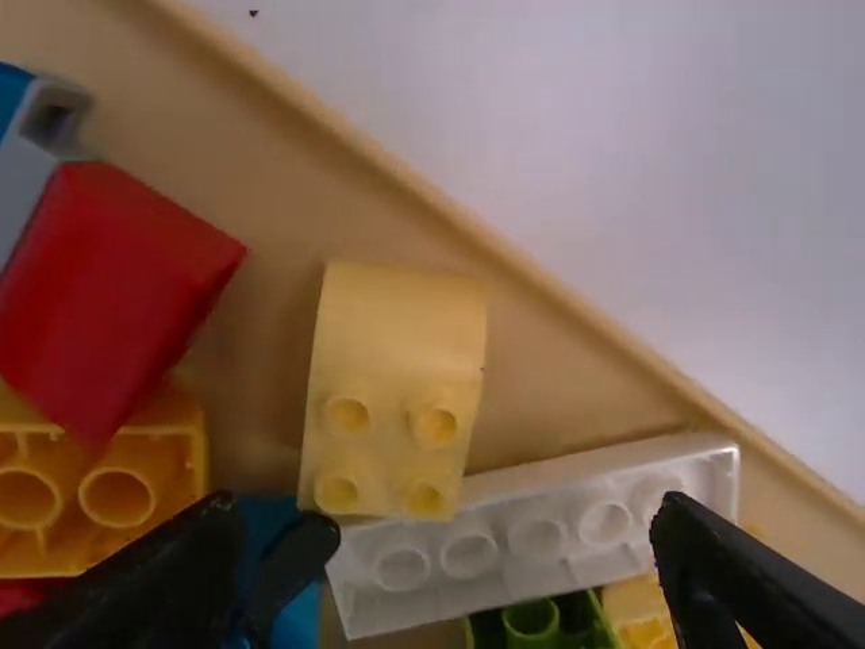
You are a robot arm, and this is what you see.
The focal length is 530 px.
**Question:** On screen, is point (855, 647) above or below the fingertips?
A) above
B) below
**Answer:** B) below

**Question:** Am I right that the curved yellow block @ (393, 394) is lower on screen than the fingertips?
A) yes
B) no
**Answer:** B) no

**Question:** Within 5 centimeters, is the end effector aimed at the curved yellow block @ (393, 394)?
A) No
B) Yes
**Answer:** B) Yes

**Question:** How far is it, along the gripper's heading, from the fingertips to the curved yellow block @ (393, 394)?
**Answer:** 12 millimeters

